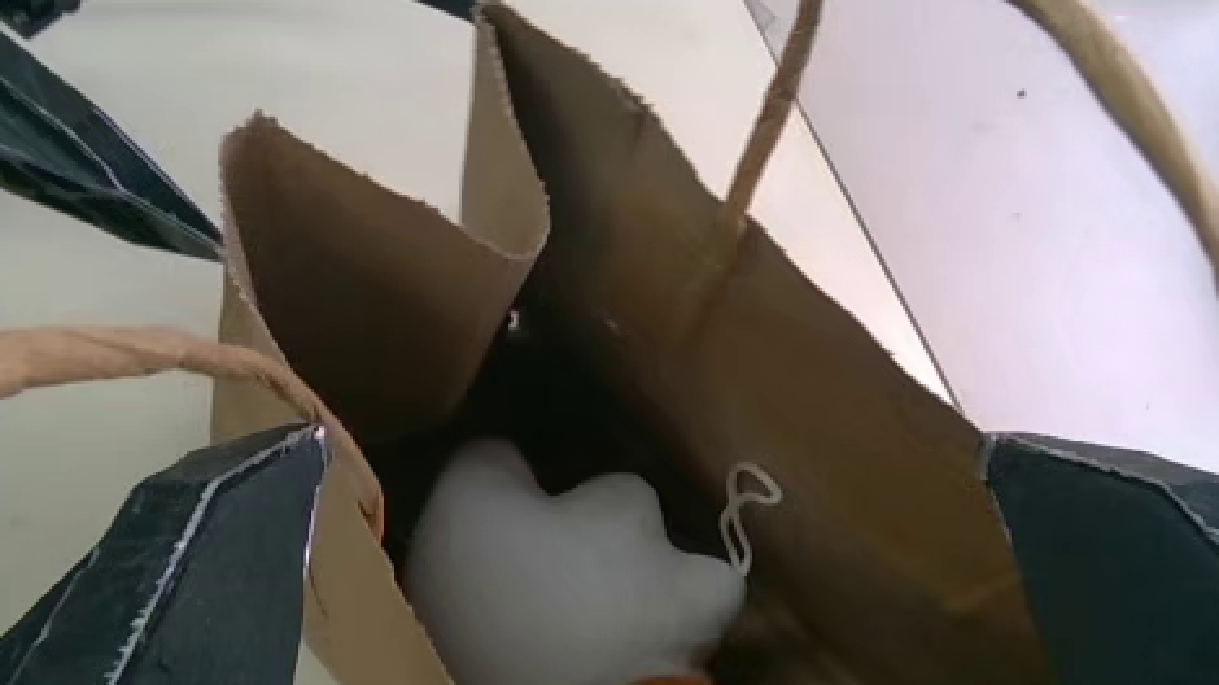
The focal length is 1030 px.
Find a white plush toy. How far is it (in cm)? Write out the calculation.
Position in the image: (553, 600)
Endpoints: (426, 511), (634, 678)
Size in pixels = √((634 − 426)² + (678 − 511)²) = 267 px
True size ≈ 5.9 cm
Distance from the camera = focal length × true size ÷ size in pixels = 1030 × 5.9 ÷ 267 = 22.8 cm
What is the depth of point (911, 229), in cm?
37.0
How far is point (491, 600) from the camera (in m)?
0.222
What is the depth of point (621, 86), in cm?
17.9
